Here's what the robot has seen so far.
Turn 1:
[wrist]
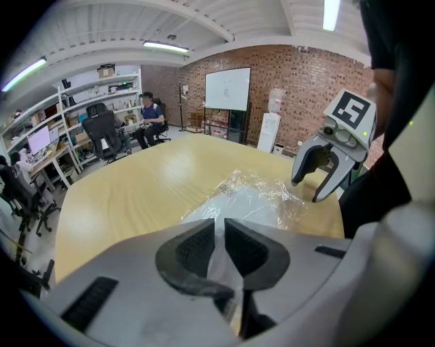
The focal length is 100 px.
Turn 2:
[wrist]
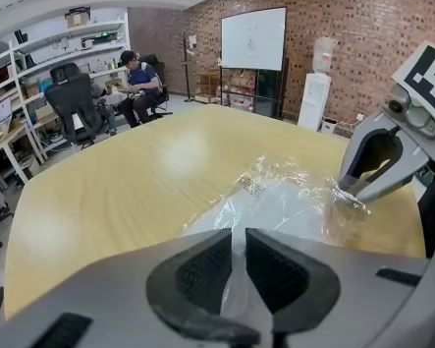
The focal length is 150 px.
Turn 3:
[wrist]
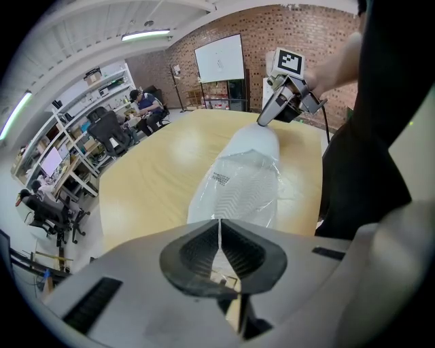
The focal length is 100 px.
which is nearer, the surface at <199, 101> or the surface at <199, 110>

surface at <199, 110>

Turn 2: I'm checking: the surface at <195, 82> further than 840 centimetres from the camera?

No

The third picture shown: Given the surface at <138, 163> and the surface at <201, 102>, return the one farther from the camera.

surface at <201, 102>

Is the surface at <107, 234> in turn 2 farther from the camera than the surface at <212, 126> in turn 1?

No

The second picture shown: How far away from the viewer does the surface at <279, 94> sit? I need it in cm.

187.3

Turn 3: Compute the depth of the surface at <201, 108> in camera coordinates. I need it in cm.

301.5

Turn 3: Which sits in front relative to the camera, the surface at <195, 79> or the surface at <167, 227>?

surface at <167, 227>

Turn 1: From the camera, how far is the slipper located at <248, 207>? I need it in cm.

16.1

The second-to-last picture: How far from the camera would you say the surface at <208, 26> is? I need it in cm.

237.6

